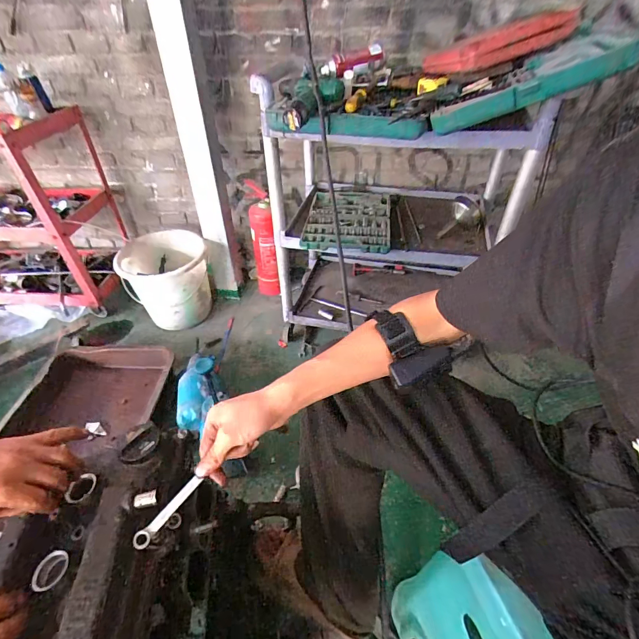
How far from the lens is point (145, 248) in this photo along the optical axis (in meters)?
1.547

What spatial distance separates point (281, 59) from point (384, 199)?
0.718 metres

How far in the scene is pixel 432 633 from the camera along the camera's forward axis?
647mm

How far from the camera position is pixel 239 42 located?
1324 millimetres

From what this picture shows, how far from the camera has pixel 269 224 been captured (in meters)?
1.543

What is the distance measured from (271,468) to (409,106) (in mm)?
1033

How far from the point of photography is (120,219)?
1.720 metres

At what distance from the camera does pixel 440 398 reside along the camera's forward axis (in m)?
0.490

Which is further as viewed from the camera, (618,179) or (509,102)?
(618,179)

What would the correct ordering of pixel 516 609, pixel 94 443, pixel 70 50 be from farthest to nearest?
pixel 70 50 > pixel 94 443 > pixel 516 609

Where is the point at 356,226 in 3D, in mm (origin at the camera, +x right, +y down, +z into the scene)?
(123, -308, 1232)

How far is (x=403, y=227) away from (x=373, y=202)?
0.258 m

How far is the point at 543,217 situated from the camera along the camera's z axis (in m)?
1.495

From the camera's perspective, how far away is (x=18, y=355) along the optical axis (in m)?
1.314

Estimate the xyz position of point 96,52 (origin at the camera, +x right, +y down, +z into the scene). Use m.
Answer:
(-0.776, -0.927, 1.284)

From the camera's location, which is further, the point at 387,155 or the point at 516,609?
the point at 387,155

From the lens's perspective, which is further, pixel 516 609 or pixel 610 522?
pixel 516 609

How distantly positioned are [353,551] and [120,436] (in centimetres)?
89.4

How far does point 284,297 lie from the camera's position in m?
1.412

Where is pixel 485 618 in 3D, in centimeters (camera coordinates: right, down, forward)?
(21.7, 39.2, 48.4)

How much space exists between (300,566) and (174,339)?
1.104 m

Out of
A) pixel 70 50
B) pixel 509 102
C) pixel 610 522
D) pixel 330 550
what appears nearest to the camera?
pixel 610 522

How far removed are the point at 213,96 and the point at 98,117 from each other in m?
0.448
